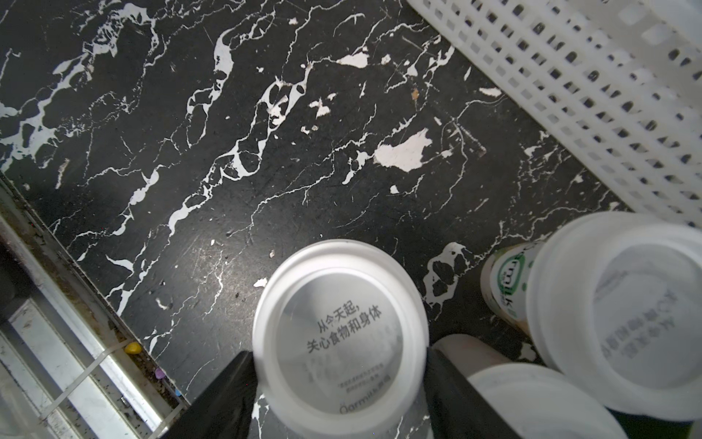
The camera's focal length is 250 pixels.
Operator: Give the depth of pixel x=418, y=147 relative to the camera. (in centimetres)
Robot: 17.4 cm.
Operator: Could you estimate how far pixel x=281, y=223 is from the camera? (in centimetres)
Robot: 17.3 cm.
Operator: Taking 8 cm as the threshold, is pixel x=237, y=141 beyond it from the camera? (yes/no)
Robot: Yes.
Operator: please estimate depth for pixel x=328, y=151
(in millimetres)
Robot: 176 mm.
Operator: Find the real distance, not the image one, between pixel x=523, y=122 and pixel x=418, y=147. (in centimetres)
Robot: 7.5 cm.
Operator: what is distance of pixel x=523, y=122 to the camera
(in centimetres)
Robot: 17.3 cm.
